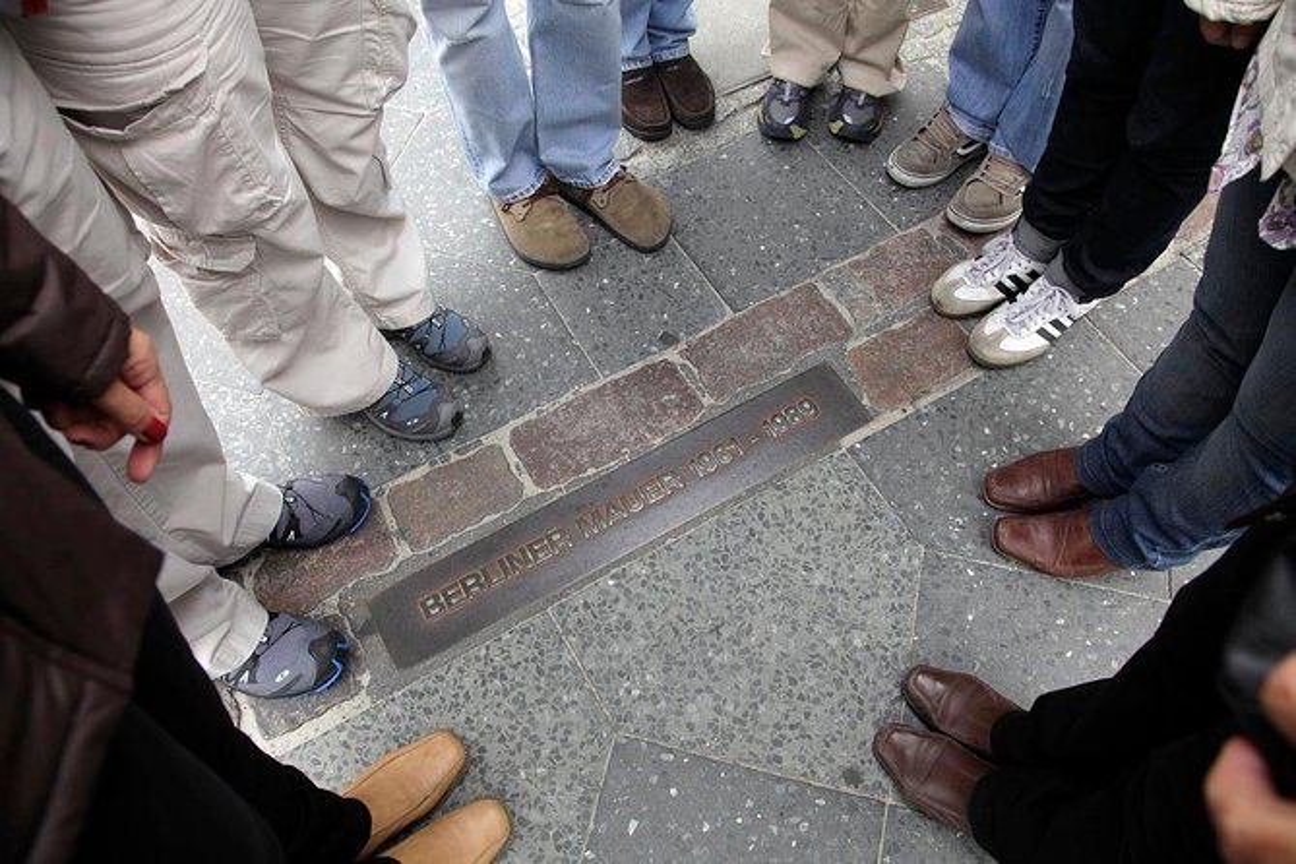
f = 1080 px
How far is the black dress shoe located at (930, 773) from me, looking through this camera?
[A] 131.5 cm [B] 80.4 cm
A
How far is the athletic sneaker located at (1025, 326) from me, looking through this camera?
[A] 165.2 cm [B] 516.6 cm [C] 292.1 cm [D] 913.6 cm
A
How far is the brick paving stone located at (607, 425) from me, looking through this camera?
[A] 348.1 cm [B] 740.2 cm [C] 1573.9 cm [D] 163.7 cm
D
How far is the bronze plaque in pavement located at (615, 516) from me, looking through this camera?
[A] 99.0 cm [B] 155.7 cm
B
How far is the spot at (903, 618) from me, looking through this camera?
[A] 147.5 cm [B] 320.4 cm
A
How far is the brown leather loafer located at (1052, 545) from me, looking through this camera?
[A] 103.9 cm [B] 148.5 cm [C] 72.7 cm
B
